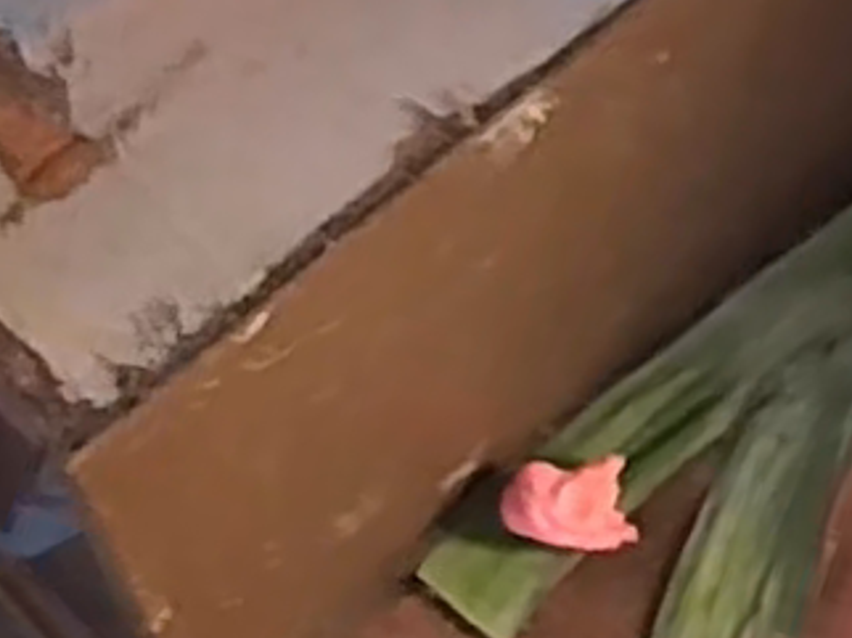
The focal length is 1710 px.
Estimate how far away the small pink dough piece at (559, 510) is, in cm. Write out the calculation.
Edge pixels: (501, 526), (636, 526)
Real span ≈ 5.4 cm
Span in the image = 636 - 501 = 135 px
Depth = focal length × real span / span in the image = 1710 × 5.4 / 135 = 68.4 cm
